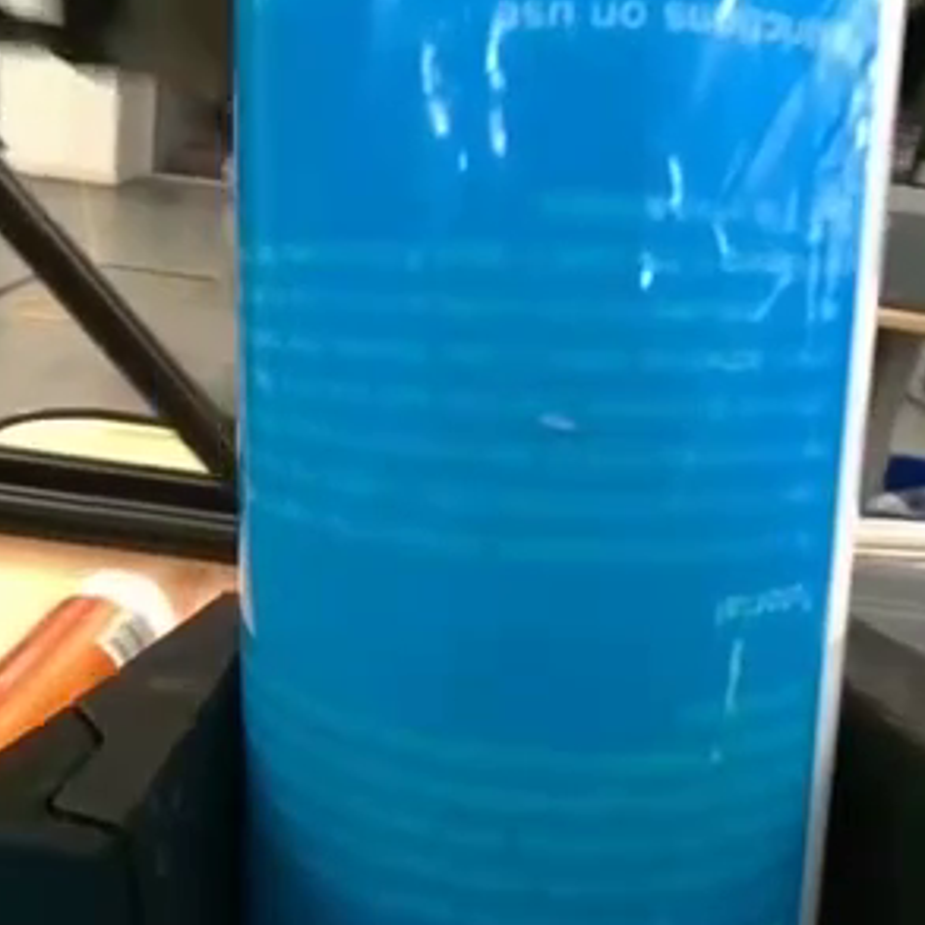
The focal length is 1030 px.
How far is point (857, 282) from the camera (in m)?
0.068
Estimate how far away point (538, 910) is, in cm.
6.7
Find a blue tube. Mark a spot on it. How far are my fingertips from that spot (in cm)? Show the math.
Where the fingertips would meet: at (505, 617), depth ≈ 10.9 cm
Blue tube: at (569, 52), depth ≈ 5.9 cm
Forward = object depth - fingertip depth = 5.9 - 10.9 = -5.0 cm
Right of the fingertips ≈ -0.1 cm
Down from the fingertips ≈ -4.1 cm
Straight-line distance = √(forward² + right² + down²) = √((-5.0)² + (-0.1)² + (-4.1)²) = 6.5 cm
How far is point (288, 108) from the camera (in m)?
0.067
